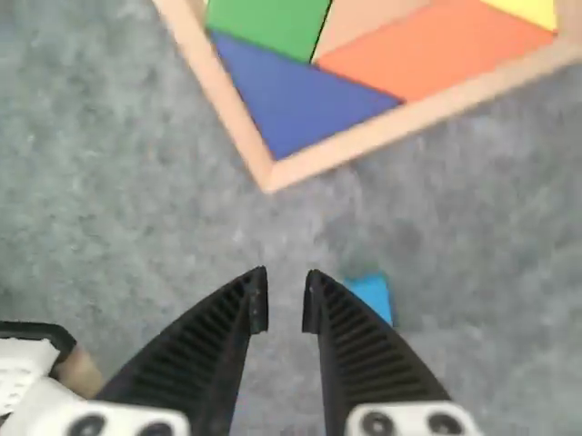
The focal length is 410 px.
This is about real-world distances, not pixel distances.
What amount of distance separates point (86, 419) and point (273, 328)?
0.418 feet

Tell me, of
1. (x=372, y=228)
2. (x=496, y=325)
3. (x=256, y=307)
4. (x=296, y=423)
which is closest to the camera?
(x=256, y=307)

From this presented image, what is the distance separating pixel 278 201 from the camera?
0.539 ft

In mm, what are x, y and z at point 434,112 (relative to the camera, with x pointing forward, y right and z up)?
(141, 50, 34)

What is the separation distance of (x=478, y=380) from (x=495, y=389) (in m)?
0.012

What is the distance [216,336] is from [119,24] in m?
0.106

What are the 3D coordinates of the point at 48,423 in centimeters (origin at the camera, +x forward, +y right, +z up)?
(7.1, -4.1, -3.6)

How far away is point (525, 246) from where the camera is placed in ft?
0.571

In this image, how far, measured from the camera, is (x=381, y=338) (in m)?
0.096

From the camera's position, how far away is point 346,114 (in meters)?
0.143

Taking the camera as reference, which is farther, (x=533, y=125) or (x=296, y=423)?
(x=296, y=423)

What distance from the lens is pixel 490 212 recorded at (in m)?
0.167

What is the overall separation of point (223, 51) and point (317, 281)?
79mm

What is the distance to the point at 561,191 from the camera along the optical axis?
0.163 metres

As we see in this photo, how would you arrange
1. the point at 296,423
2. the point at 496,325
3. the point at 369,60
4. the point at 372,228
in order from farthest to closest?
the point at 296,423
the point at 496,325
the point at 372,228
the point at 369,60

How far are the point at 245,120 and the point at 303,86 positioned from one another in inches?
0.89

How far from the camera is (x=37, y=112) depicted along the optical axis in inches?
5.85

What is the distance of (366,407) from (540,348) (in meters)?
0.168

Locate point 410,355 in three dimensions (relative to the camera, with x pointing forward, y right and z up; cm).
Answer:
(9.0, 2.7, -3.1)

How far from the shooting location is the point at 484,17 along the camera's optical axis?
12.7 cm

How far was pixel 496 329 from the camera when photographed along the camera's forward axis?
0.194 meters

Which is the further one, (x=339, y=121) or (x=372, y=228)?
(x=372, y=228)

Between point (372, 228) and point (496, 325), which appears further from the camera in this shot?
point (496, 325)
